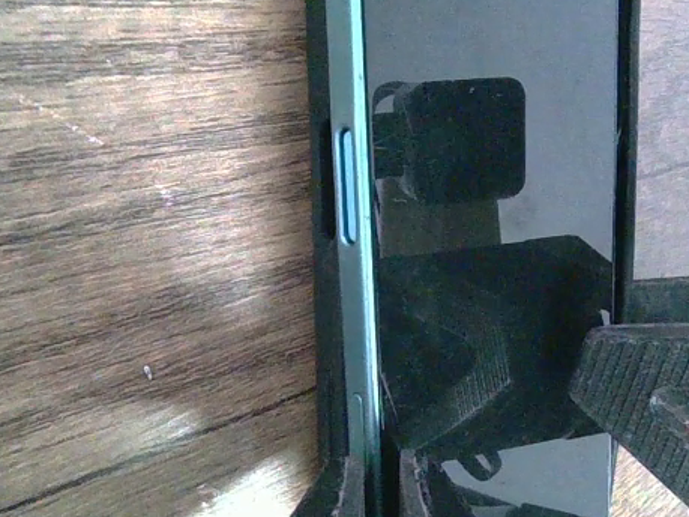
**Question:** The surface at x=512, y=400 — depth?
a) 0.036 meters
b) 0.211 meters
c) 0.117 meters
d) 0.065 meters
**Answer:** c

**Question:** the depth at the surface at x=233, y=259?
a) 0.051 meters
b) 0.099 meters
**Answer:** b

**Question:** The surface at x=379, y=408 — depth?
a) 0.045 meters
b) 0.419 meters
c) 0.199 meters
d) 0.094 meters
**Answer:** d

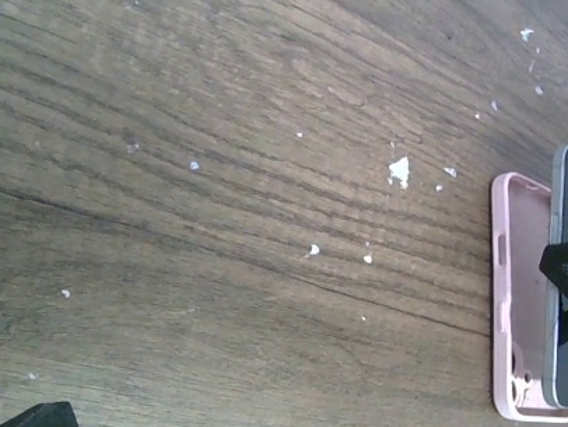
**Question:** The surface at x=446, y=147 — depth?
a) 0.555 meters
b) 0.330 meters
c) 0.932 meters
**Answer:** b

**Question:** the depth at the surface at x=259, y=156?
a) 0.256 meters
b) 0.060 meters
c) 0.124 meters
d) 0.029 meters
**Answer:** a

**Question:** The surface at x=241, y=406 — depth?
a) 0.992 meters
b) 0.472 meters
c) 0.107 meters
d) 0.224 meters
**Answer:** d

